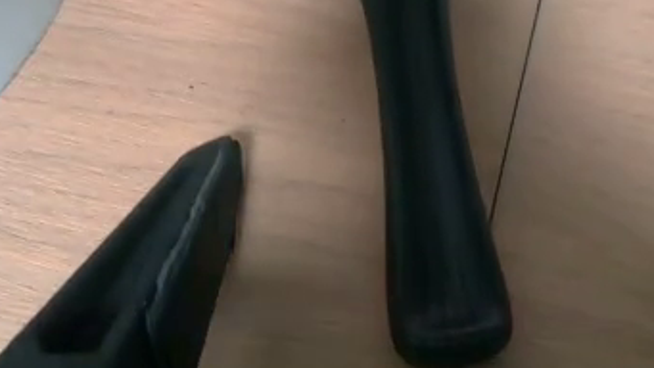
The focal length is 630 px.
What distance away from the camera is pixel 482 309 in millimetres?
126

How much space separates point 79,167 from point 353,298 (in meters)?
0.075

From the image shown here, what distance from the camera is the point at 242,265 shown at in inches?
5.92

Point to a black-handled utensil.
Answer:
[430,131]

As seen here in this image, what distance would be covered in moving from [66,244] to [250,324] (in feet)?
0.160

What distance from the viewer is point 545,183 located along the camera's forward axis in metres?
0.145

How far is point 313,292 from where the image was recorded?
0.147m

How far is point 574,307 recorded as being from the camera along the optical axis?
0.445ft

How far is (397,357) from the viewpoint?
0.139 m

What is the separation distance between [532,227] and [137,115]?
0.333 ft

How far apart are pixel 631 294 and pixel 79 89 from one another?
14.5 cm

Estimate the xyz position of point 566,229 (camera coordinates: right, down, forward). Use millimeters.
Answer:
(56, 11, 141)

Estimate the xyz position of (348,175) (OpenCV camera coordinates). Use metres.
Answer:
(0.005, -0.002, 0.149)

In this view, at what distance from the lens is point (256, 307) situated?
148 millimetres

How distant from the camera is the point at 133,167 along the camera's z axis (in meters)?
0.163

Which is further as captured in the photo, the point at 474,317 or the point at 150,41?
the point at 150,41
